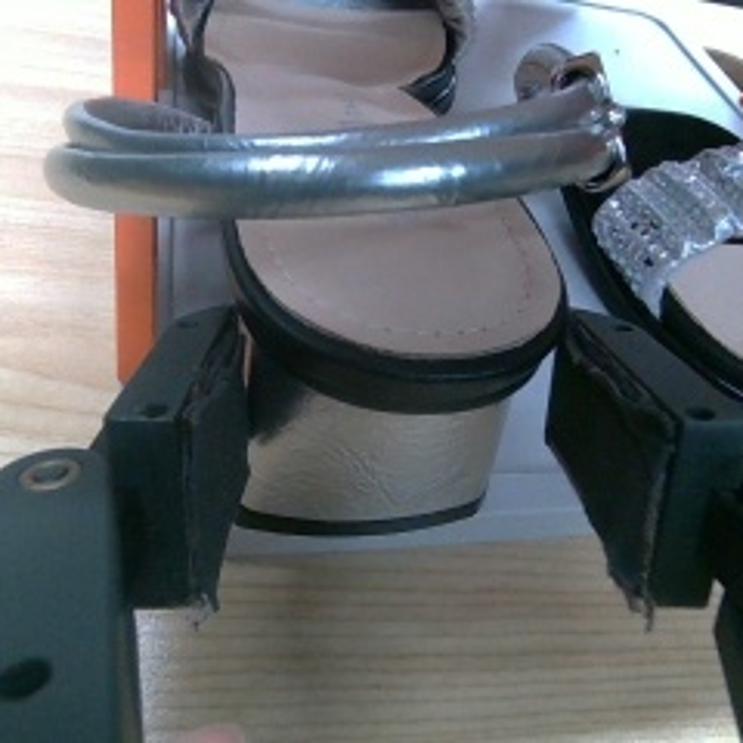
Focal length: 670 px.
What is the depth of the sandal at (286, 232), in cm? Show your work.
Actual size ≈ 7.2 cm
Edges: (70, 132), (545, 352)
Apparent size = sqrt((545 - 70)^2 + (352 - 132)^2) = 523 px
Depth = focal length * actual size / apparent size = 670 * 7.2 / 523 = 9.2 cm
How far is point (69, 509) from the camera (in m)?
0.07
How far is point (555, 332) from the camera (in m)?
0.10
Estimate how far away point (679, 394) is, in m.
0.08
